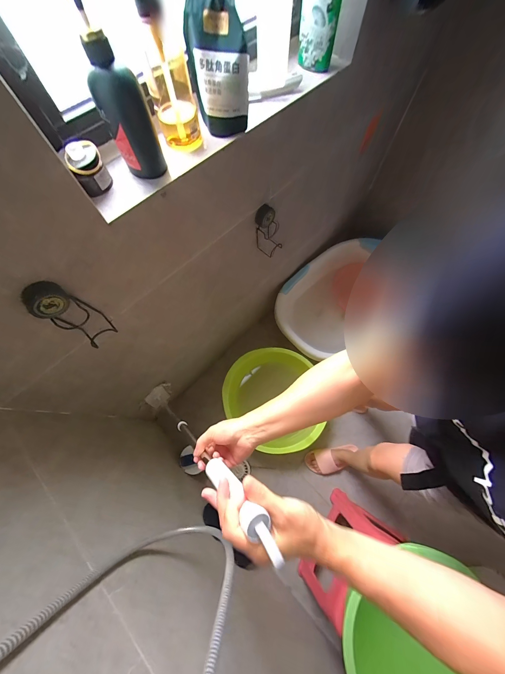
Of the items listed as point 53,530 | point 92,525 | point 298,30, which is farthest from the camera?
point 298,30

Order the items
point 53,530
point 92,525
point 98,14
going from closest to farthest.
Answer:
point 98,14 → point 53,530 → point 92,525

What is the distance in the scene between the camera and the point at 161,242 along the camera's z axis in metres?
0.53

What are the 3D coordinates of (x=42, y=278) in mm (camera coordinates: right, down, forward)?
(-331, -92, 381)

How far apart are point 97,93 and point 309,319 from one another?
120.3cm

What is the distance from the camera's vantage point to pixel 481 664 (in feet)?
0.69

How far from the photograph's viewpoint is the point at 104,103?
1.114 feet

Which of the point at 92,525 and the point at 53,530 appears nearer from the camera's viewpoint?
the point at 53,530

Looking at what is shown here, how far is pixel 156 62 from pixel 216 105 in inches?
4.11

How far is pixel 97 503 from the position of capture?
0.50 meters

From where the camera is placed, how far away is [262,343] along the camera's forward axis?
1417 millimetres

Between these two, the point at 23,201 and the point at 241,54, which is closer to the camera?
the point at 23,201

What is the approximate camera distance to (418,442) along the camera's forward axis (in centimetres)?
45.1

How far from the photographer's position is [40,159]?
288mm

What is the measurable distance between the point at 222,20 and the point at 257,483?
635 millimetres

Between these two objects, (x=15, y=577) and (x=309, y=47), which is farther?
(x=309, y=47)

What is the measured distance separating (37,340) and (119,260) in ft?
0.70

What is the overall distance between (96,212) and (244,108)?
0.33 metres

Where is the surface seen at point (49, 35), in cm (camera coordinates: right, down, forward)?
(-30.2, -44.9, 36.1)

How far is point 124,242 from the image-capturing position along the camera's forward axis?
46.1 cm

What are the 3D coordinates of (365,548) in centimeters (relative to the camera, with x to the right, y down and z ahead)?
(12.4, 23.3, 26.7)

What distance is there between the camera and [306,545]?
9.89 inches

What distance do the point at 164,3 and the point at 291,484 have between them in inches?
56.32
